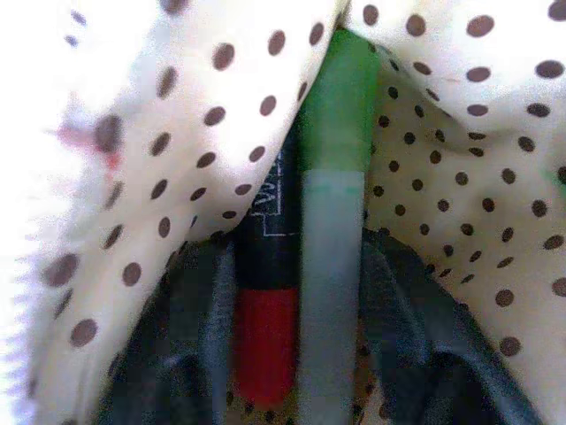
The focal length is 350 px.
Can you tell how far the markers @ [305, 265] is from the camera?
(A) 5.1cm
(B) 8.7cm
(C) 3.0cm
(B) 8.7cm
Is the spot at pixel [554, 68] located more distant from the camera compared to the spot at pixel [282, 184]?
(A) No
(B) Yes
(A) No
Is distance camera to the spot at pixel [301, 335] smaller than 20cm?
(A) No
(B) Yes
(B) Yes
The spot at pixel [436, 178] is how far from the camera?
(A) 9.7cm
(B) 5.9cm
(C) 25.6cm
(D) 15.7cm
(A) 9.7cm
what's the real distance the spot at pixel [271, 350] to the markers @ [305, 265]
2.6cm
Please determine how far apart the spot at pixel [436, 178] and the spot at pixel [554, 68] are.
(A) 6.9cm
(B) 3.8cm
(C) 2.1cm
(B) 3.8cm
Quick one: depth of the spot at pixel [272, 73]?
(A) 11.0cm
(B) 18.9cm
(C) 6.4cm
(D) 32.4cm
(C) 6.4cm
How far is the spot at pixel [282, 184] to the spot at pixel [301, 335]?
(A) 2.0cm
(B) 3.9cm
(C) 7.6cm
(B) 3.9cm
